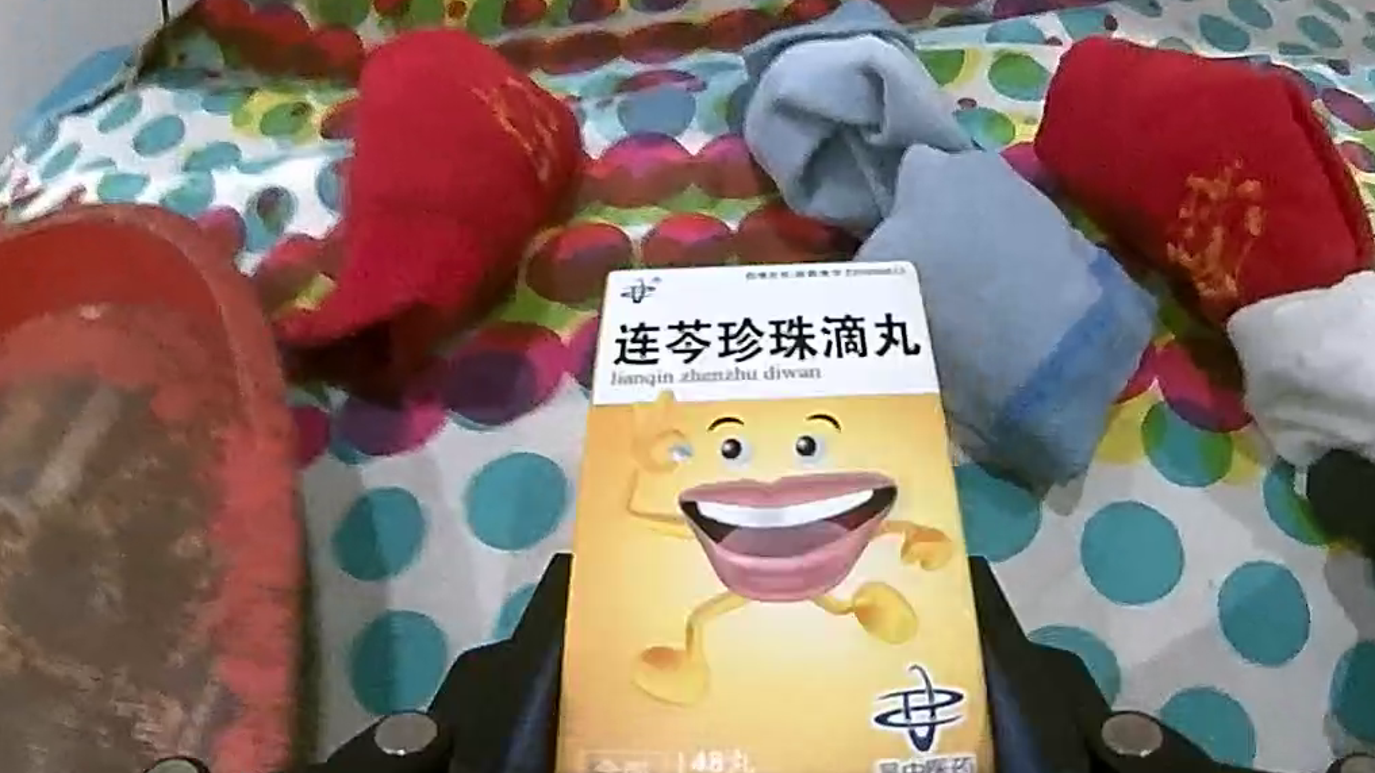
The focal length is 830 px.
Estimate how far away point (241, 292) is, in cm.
17.2
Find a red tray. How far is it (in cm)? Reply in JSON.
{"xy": [102, 341], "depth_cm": 21.6}
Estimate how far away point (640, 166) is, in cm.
24.7
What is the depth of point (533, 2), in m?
0.314
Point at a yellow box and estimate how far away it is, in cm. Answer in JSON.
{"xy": [769, 629], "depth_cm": 9.3}
